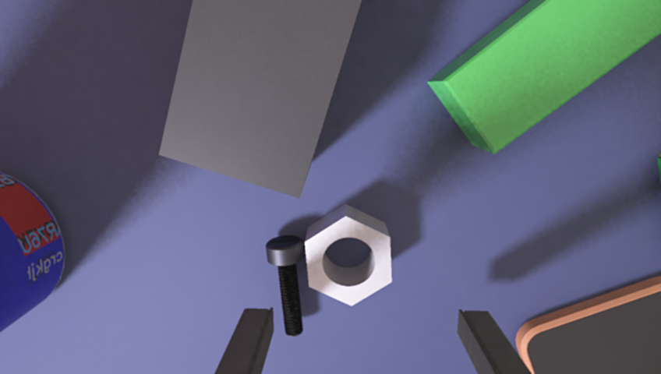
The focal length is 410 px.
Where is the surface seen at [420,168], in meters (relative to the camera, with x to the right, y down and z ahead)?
(0.036, -0.007, 0.166)

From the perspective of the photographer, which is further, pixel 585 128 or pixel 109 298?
pixel 109 298

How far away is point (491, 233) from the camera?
172 mm

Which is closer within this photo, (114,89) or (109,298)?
(114,89)

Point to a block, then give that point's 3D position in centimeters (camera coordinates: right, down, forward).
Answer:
[539,63], at (6.7, -3.9, 13.1)

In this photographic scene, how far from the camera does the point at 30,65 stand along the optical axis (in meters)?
0.158

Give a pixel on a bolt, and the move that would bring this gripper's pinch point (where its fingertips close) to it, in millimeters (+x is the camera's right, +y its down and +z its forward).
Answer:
[286, 261], offset (-31, -23, -1)

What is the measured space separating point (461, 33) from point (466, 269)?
0.312 ft

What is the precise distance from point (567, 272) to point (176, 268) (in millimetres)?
167

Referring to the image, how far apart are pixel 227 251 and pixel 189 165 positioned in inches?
1.55

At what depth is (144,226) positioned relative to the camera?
0.569ft

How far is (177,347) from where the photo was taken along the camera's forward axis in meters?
0.187

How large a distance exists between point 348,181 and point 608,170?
0.340ft

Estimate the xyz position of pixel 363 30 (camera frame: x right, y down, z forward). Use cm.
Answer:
(1.2, -5.8, 15.4)

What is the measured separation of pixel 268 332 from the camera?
0.150m

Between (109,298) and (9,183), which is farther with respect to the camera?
(109,298)

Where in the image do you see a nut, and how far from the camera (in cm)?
[351, 277], 16.7 cm

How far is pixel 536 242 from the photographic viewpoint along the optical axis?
172 mm

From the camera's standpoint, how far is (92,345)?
0.615 ft

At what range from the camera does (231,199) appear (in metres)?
0.170
